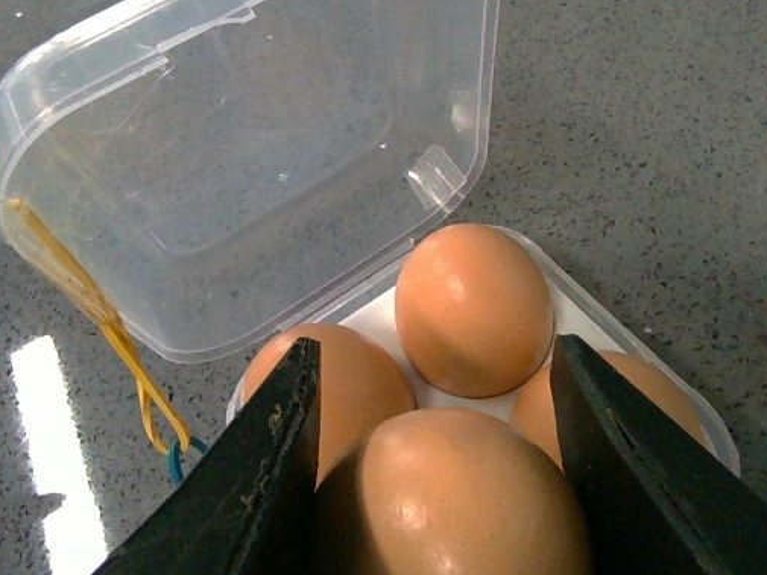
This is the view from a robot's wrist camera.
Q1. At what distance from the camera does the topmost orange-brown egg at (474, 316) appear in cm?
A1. about 14.6 centimeters

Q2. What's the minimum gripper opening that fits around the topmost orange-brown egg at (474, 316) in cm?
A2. about 4.0 centimeters

